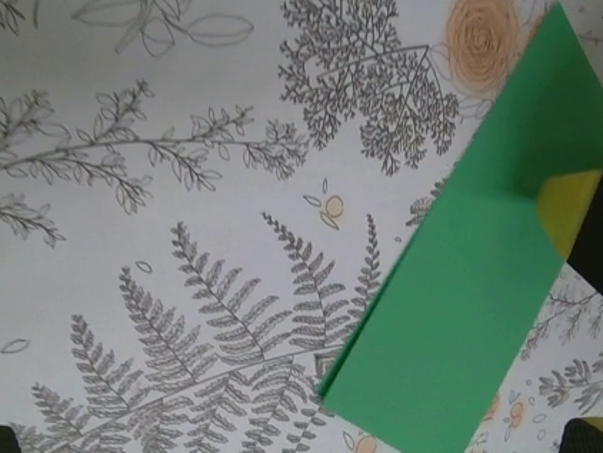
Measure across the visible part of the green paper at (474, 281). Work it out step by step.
Actual size ≈ 19.1 cm
Opposite edges: (380, 438), (596, 78)
Size in pixels = √((596 − 380)² + (438 − 78)²) = 420 px
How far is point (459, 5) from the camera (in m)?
0.203
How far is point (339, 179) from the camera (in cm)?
18.9
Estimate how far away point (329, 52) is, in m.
0.177
